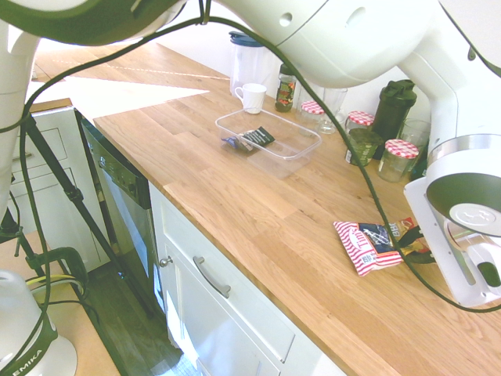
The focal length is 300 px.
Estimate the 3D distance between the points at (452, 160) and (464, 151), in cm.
1.3
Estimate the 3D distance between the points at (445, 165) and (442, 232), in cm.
18.8
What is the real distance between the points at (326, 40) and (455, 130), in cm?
21.0
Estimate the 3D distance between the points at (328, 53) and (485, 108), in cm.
21.9
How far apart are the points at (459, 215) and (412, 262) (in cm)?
24.4
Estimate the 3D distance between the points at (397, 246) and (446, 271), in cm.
10.7
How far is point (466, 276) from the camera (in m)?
0.423
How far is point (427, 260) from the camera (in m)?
0.492
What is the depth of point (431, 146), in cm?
34.2
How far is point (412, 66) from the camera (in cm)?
31.8
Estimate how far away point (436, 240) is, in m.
0.460
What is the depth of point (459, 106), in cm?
32.7
